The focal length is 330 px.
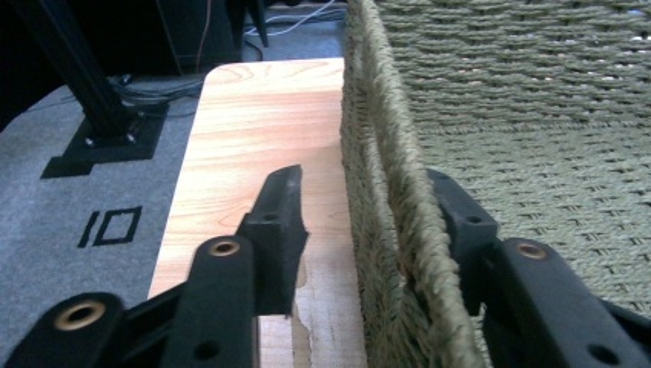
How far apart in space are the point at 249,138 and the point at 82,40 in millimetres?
1038

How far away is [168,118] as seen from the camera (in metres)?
1.22

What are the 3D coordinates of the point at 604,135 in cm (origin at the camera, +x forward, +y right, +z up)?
(24.8, 21.1, 3.6)

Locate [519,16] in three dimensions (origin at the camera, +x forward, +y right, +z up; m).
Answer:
(0.217, 0.129, 0.111)

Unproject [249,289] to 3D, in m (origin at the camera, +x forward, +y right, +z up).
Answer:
(0.061, -0.014, -0.020)

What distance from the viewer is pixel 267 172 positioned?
23.5 centimetres

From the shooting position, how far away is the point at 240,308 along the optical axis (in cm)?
5.7

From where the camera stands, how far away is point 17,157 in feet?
3.60

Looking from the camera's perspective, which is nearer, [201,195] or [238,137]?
[201,195]

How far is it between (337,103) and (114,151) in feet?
3.55

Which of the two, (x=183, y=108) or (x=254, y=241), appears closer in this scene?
(x=254, y=241)

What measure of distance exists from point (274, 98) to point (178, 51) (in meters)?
1.04

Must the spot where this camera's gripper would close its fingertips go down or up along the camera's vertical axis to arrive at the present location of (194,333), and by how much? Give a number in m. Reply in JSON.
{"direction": "down", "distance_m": 0.017}

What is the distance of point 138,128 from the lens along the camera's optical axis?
1170 mm

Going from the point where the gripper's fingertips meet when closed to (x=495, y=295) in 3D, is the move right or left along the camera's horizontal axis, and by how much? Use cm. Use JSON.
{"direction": "right", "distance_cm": 2.6}

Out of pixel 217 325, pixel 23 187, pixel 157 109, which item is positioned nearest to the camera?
pixel 217 325

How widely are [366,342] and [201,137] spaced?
0.631 feet

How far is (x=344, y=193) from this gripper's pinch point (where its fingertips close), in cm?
10.8

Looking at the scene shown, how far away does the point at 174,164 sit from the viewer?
1.06m

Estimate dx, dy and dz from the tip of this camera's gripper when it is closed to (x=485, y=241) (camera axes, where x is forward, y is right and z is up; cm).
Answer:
(-3.8, 2.6, -0.6)

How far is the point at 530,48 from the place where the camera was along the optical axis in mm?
230

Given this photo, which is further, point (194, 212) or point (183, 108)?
point (183, 108)

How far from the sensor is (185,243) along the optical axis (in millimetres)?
197

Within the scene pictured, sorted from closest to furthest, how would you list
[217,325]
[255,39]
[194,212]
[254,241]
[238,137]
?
[217,325] < [254,241] < [194,212] < [238,137] < [255,39]

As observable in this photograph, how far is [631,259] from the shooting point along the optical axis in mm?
180

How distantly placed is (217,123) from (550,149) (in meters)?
0.26

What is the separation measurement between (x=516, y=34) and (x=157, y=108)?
1269 mm
